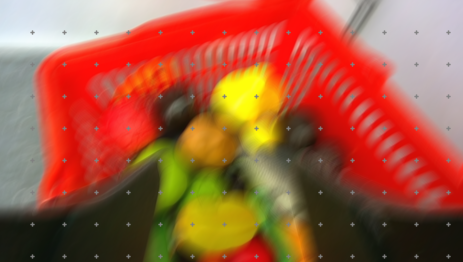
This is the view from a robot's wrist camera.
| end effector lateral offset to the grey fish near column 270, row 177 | 5 cm to the right |
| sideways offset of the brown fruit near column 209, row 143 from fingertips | 2 cm to the left |
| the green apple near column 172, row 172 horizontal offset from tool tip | 6 cm to the left |
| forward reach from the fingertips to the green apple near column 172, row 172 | 5 cm |
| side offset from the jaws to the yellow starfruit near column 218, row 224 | 1 cm to the left |
